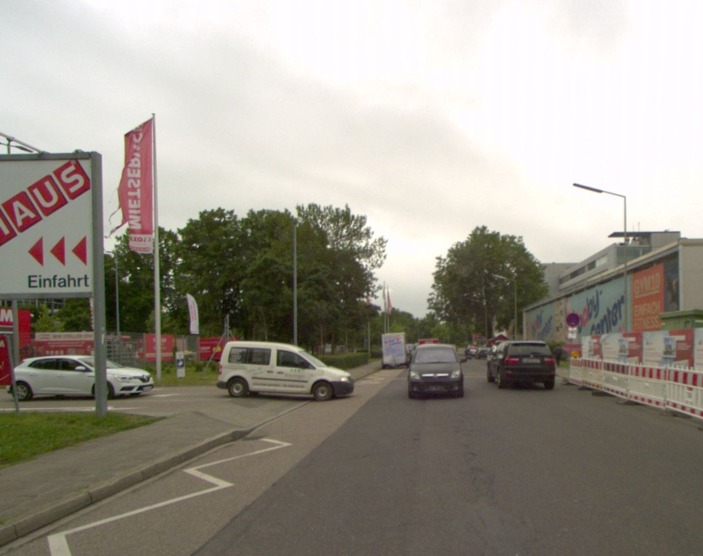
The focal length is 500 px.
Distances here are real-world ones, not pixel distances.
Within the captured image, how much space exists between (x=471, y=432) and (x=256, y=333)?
219ft

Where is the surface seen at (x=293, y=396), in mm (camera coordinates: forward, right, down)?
(15971, -1711, 3770)

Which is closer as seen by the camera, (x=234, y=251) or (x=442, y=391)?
(x=442, y=391)

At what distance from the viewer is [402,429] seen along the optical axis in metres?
9.84

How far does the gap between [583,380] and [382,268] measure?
160 feet

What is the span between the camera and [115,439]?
9932mm

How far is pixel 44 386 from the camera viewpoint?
17320mm

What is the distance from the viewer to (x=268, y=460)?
8.00 m

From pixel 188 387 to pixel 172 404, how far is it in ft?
21.0

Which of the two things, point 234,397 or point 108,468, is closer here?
point 108,468

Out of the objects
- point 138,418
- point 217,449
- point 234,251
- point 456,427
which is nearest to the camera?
point 217,449

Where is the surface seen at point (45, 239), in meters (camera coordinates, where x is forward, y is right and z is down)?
(11.45, -6.03, -0.67)

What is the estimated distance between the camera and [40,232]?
1149cm

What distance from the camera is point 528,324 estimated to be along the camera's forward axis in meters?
72.6

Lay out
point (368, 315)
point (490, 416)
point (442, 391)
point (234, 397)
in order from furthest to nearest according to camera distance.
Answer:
point (368, 315) > point (234, 397) > point (442, 391) > point (490, 416)

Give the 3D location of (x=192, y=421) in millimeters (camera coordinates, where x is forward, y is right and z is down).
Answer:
(12296, -3662, 3436)

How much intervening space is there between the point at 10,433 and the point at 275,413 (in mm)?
5837

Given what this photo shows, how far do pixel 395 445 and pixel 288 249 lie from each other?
5851 cm

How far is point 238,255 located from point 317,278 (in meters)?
23.7

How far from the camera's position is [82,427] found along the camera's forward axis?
10.5m

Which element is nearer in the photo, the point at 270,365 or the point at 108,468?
the point at 108,468

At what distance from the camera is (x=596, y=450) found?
23.4ft

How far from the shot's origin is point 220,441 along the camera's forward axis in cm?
953
